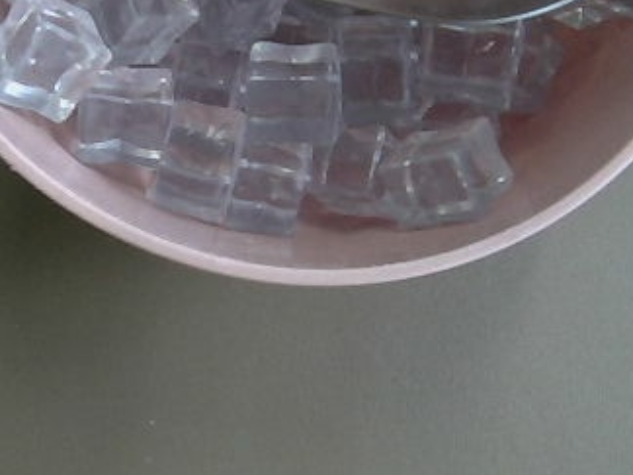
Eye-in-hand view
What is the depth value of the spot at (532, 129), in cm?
Its depth is about 26cm.
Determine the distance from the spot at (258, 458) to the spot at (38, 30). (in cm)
They're about 15cm apart.
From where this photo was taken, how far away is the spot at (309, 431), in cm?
Somewhere near 29cm.
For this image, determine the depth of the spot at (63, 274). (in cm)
28cm.
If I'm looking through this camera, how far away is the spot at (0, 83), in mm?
The depth is 209mm.
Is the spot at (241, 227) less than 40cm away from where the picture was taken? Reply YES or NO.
YES
